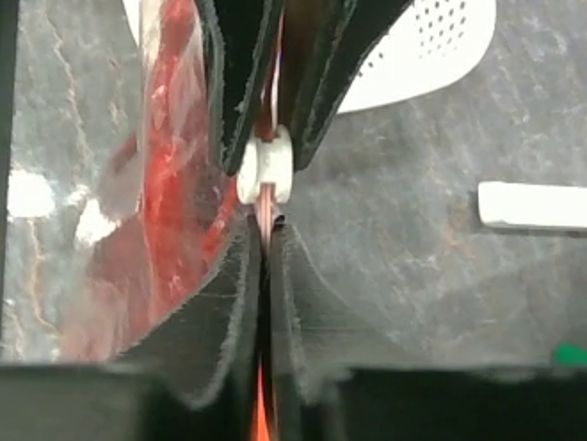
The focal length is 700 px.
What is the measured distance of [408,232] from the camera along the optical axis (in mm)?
495

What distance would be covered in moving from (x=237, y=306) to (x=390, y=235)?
1.307 ft

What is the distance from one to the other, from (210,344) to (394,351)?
2.2 cm

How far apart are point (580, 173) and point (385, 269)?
185 mm

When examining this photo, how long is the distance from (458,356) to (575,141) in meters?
0.20

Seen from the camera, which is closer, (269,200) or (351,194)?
(269,200)

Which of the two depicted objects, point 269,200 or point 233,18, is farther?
point 269,200

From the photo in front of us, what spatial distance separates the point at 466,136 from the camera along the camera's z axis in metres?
0.52

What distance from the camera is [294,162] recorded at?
0.459 feet

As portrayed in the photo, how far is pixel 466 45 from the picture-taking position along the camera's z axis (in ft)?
1.44

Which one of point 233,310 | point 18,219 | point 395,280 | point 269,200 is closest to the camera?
point 233,310

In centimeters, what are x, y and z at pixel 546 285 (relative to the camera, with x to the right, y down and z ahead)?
(18.4, 4.6, 51.5)

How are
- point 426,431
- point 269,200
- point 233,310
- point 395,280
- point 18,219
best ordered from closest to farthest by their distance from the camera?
point 426,431 → point 233,310 → point 269,200 → point 18,219 → point 395,280

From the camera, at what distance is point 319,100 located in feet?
0.41

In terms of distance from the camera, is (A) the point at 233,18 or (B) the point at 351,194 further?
(B) the point at 351,194

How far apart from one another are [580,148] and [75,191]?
15.08 inches

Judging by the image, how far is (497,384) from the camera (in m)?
0.04

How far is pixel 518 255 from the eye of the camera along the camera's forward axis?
51.4 cm

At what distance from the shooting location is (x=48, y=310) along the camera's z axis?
42.3cm

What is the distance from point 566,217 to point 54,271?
354 mm

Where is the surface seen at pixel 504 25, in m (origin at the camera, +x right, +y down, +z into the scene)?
(0.172, -0.158, 0.556)

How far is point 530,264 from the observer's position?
0.52m

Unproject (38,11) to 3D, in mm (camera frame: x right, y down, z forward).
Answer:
(-174, -142, 457)
